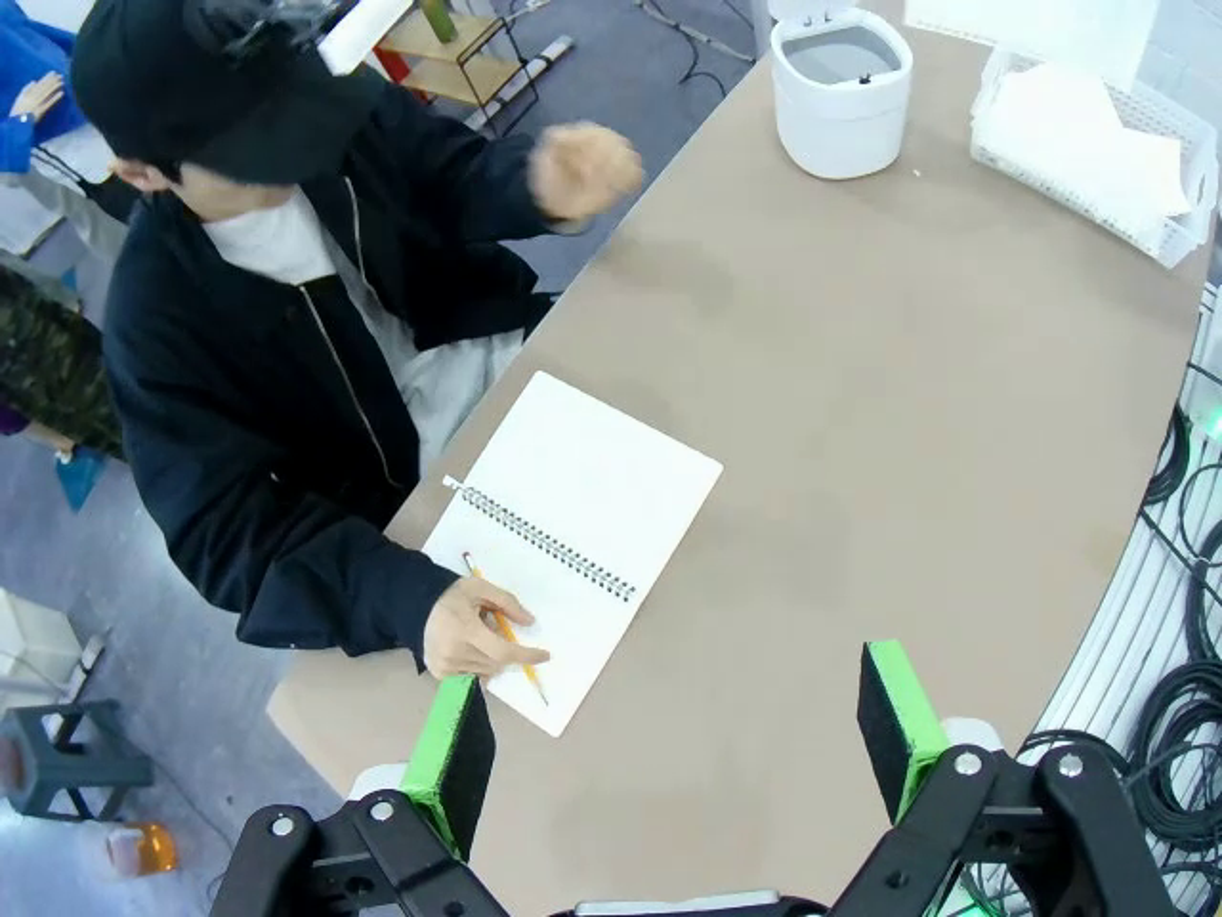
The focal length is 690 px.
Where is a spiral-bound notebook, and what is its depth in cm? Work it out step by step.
Position in the image: (579, 501)
Edge pixels: (448, 485), (642, 603)
Apparent span = √((642 - 448)² + (603 - 485)²) = 227 px
Physical span ≈ 21.0 cm
Depth = focal length · physical span / apparent span = 690 · 21.0 / 227 = 63.8 cm
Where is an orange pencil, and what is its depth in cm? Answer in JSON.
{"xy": [506, 631], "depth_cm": 56.9}
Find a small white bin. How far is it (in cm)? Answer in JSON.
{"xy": [1142, 109], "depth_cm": 59.0}
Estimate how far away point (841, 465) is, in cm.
61.8
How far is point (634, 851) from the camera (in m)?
0.507
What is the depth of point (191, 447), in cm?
52.4
